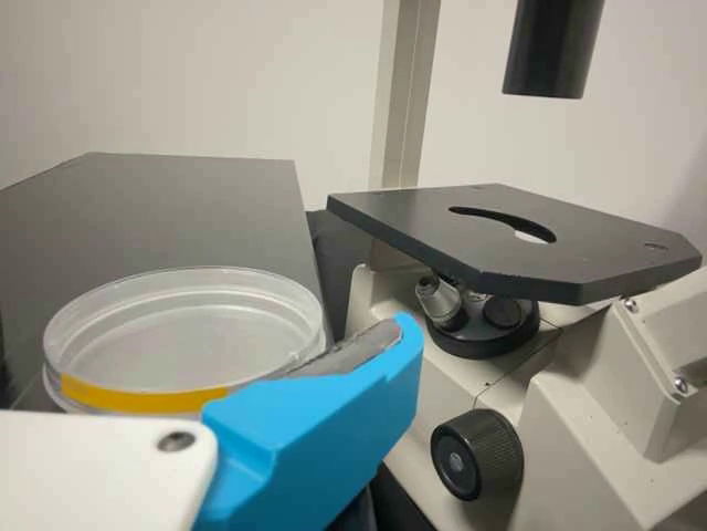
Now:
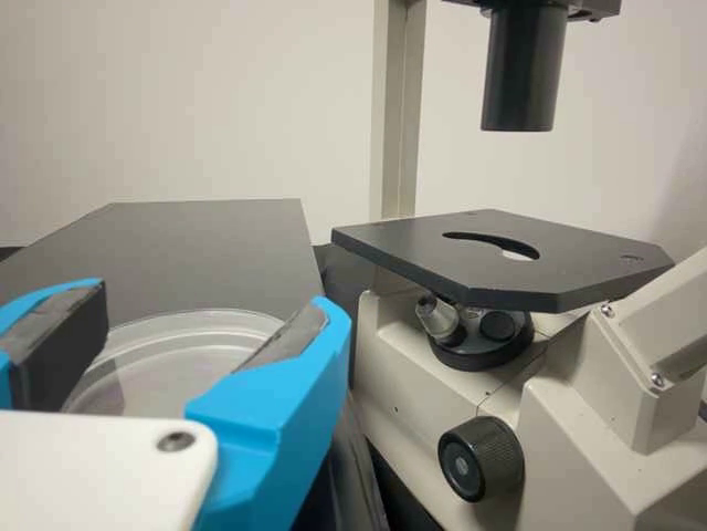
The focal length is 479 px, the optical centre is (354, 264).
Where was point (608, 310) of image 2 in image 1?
[631, 305]
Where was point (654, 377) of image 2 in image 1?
[678, 382]
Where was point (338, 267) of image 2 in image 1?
[331, 235]
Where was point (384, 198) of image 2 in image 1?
[386, 165]
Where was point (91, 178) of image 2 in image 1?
[73, 125]
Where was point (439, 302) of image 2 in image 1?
[441, 283]
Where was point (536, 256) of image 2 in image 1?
[552, 239]
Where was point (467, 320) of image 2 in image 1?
[470, 303]
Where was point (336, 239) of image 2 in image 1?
[332, 207]
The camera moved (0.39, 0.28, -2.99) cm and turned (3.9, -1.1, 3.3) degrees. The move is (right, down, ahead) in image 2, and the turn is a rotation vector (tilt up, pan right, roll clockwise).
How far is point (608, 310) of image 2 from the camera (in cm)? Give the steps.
In image 1: (631, 305)
Lens distortion: small
Without the rotation = (631, 305) rotated by (-3.9, 1.1, -3.3) degrees = (648, 322)
Disparity in x = 648 - 608 = 40 px
Pixels from centre = 648 - 354 = 294 px
Depth = (focal length * move right - pixels from centre * move ahead) / disparity = (479 * 0.39 - 294 * (-2.99)) / 40 = (186.81 - (-879.06)) / 40 = 1065.87 / 40 = 26.6 cm
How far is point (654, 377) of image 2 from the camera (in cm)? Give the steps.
In image 1: (678, 382)
Lens distortion: small
Without the rotation = (678, 382) rotated by (-3.9, 1.1, -3.3) degrees = (705, 399)
Disparity in x = 705 - 654 = 51 px
Pixels from centre = 705 - 354 = 351 px
Depth = (focal length * move right - pixels from centre * move ahead) / disparity = (479 * 0.39 - 351 * (-2.99)) / 51 = (186.81 - (-1049.49)) / 51 = 1236.3 / 51 = 24.2 cm
